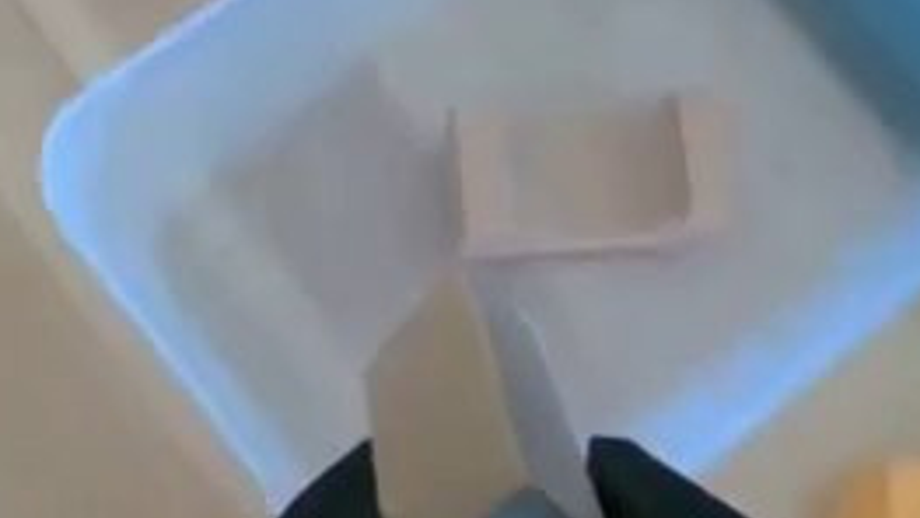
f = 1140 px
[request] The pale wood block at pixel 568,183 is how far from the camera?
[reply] Roughly 10.4 in from the viewpoint.
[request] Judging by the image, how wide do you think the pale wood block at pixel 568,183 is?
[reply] Around 1.2 in, I'd say.
